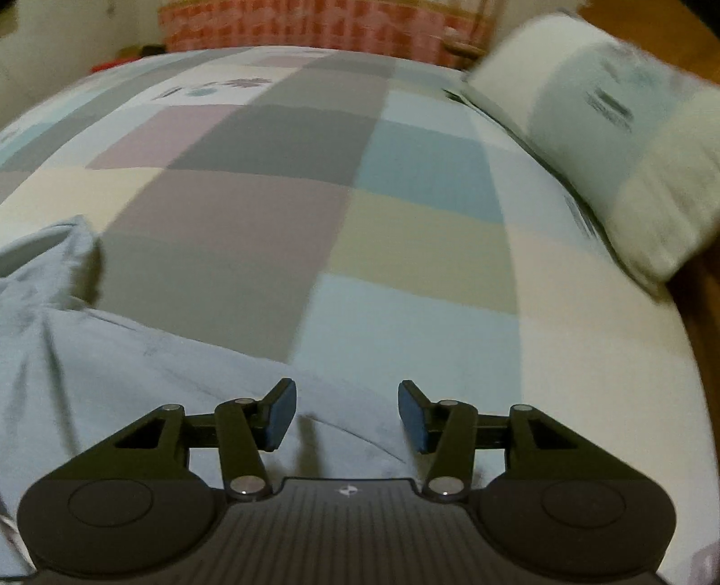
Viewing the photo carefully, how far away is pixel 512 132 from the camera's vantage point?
513mm

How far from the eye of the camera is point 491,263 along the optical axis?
0.29 m

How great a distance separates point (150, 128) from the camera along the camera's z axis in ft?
1.38

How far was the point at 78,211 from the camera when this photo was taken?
28.3 centimetres

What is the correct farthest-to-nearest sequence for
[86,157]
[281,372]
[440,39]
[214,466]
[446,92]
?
[440,39], [446,92], [86,157], [281,372], [214,466]

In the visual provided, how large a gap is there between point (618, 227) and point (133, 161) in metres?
0.61

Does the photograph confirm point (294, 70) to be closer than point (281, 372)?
No

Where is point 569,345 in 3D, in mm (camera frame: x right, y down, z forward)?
(175, 42, 239)

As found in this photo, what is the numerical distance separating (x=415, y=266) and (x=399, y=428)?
0.14 meters

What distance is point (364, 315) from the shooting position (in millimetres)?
236

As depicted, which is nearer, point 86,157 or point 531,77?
point 86,157

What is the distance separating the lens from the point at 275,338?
0.22 metres

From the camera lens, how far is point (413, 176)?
0.37 metres

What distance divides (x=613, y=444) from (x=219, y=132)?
1.847 ft

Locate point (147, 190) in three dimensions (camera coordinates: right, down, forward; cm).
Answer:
(-23.5, -11.7, 31.0)

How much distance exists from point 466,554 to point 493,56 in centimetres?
79.7

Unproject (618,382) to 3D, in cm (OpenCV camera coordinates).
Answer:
(22.3, 7.3, 22.0)

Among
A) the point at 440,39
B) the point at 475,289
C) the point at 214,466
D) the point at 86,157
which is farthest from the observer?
the point at 440,39

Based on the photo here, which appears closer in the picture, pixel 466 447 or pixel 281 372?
pixel 466 447

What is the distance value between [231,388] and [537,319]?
23.5cm

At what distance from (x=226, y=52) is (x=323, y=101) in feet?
2.41

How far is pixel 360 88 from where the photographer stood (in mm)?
593

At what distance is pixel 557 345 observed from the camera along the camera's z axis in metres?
0.24
